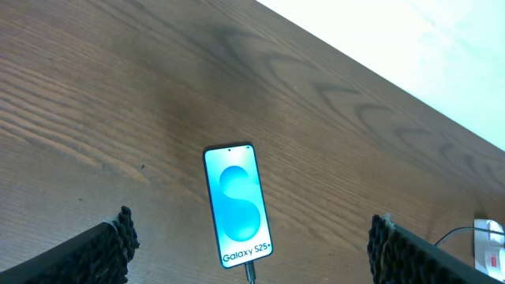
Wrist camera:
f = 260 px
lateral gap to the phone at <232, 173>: 3.1 cm to the left
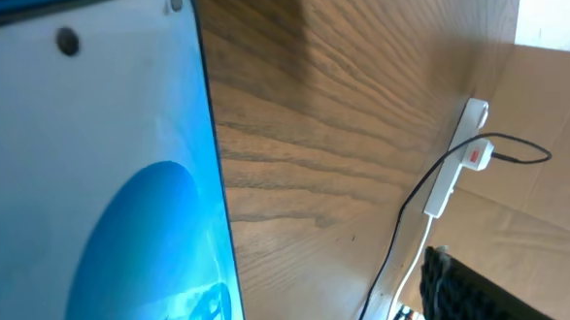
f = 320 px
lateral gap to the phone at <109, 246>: 4.1 cm to the left
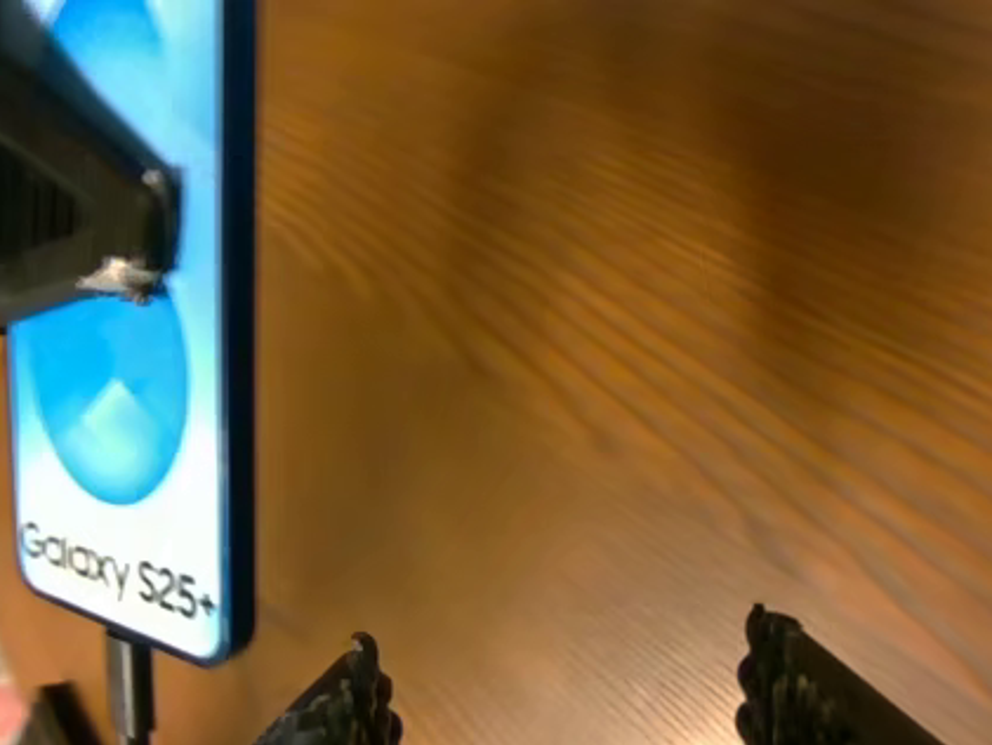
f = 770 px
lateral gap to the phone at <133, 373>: 7.9 cm to the left
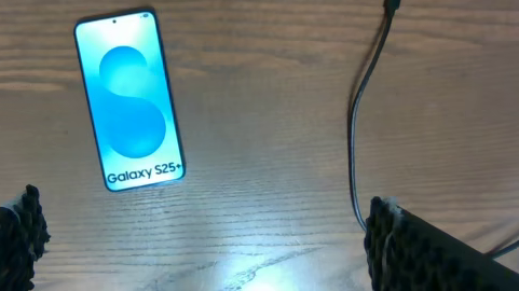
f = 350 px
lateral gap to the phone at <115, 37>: 8.3 cm to the left
